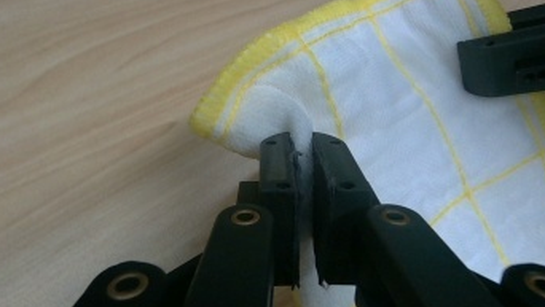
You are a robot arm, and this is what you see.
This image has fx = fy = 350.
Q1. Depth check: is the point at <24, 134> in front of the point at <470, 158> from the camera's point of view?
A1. no

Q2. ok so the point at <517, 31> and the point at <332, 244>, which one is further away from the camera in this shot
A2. the point at <517, 31>

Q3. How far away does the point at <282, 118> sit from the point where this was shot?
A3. 9.7 cm

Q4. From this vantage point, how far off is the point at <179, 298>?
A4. 6.2 cm

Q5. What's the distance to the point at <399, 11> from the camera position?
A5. 12.7 cm

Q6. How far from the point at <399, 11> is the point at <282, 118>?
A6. 6.8 cm

